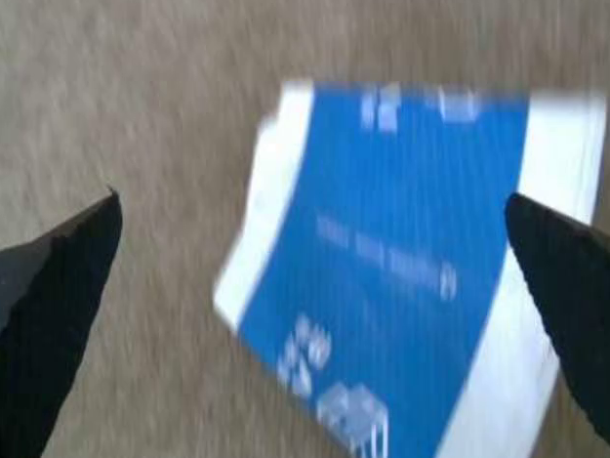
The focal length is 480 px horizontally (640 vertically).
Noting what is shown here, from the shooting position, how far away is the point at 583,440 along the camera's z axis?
0.249 meters

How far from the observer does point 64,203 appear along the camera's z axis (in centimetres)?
36.1

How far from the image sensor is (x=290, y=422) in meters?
0.284

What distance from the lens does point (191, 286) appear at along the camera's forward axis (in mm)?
331

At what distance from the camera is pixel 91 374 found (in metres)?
0.329

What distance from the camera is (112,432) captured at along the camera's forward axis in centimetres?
31.1

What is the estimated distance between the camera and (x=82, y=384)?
32.8 centimetres

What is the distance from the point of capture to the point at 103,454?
0.307 metres

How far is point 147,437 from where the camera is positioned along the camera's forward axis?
0.305 m
